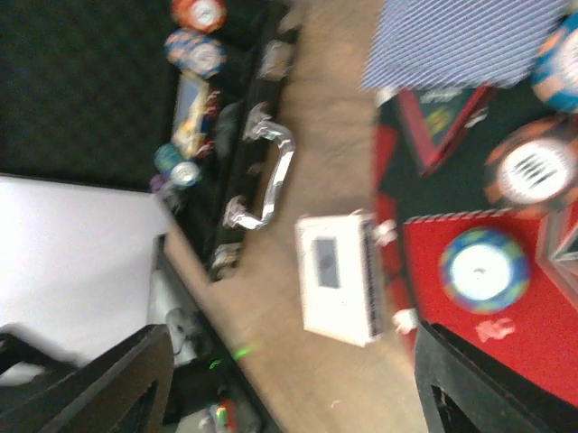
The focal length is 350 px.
Left or right of the gripper: the chip at (533, 169)?
(1) left
(2) right
Answer:
2
Robot, how far forward along the gripper's axis is the chip at (533, 169) from your fingertips?
(1) 33.0 cm
(2) 8.1 cm
(3) 66.8 cm
(4) 16.3 cm
Answer:
2
Q: Based on the wrist camera image, which vertical direction must the end effector shift to point directly at the chip at (533, 169)?
(1) down
(2) up
Answer:
2
